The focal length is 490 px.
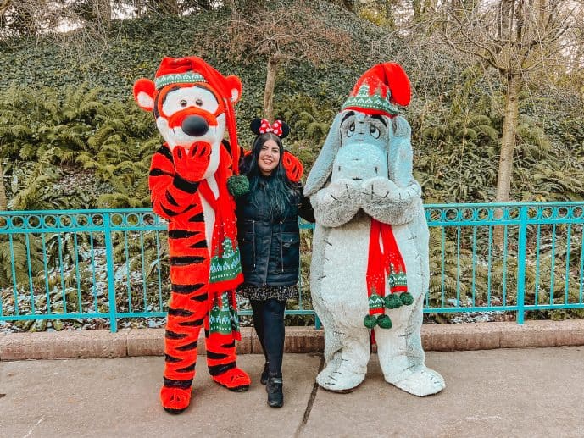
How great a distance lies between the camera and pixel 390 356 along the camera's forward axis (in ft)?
11.1

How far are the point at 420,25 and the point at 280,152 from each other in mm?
4030

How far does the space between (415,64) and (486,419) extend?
625 cm

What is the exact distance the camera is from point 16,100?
10.7m

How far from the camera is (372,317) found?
10.5ft

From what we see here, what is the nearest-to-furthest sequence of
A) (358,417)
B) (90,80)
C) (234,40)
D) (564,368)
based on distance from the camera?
(358,417) → (564,368) → (234,40) → (90,80)

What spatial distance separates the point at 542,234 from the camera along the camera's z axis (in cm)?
768

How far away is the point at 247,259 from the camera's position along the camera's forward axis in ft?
11.1

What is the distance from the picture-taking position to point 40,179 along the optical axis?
828 cm

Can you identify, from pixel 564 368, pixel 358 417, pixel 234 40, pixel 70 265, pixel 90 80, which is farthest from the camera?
pixel 90 80

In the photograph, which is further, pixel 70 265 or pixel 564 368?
pixel 70 265

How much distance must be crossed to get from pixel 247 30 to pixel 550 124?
7014 mm

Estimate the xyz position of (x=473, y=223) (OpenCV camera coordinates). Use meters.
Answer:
(1.55, 0.04, 4.20)

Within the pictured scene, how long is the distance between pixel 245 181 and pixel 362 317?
118 centimetres

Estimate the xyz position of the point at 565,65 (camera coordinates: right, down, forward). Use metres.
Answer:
(3.49, -1.96, 6.27)

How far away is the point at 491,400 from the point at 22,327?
14.0 feet

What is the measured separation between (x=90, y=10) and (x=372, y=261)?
1033 cm

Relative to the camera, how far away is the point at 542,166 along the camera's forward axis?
9.12 metres

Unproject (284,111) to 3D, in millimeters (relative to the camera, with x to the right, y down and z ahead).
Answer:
(-182, -2567, 11711)

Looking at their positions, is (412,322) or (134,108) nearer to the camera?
(412,322)

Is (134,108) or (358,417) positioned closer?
(358,417)

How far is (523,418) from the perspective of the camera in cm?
310

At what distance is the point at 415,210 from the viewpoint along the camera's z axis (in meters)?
3.25
